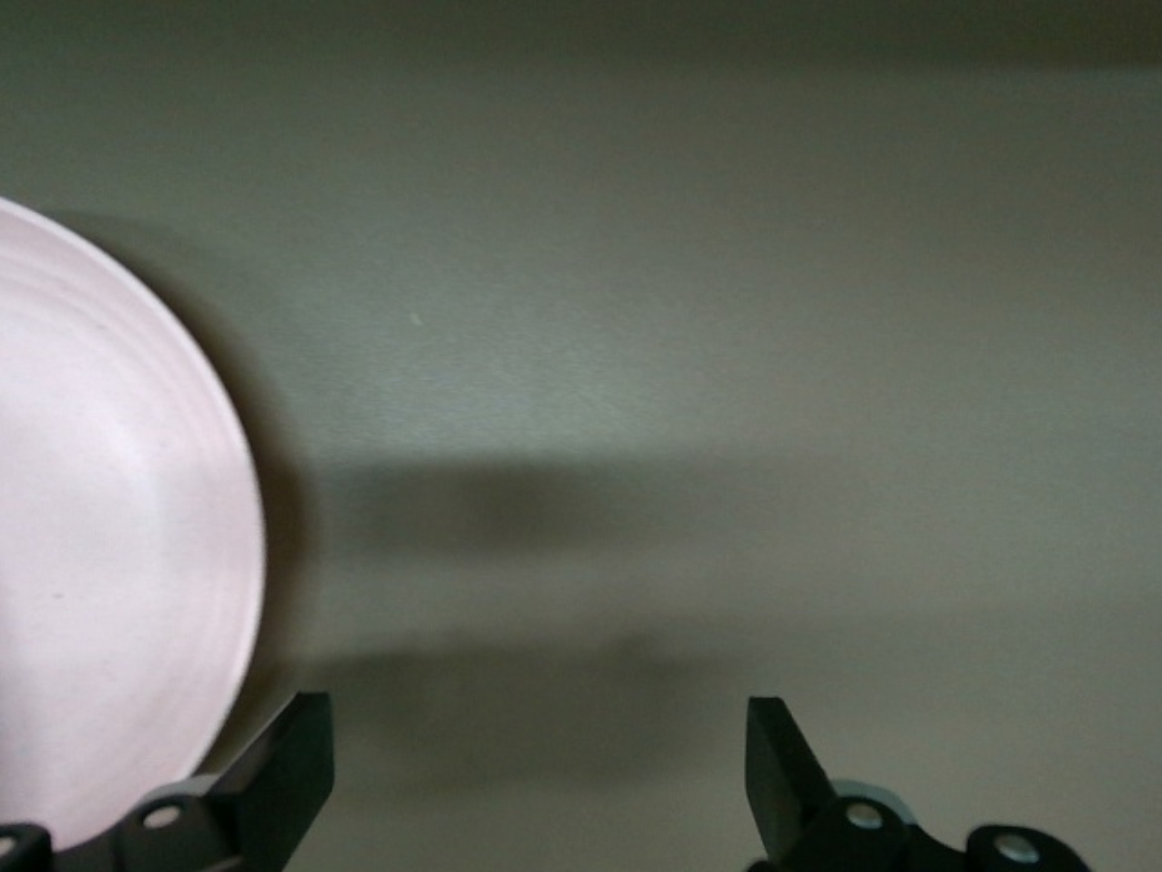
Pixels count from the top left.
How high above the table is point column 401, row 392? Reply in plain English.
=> Its height is 0.0 centimetres.
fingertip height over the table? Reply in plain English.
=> The tips are 5.5 centimetres up.
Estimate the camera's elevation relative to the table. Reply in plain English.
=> It's 22.0 centimetres up.
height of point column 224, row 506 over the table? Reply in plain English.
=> Its height is 1.5 centimetres.
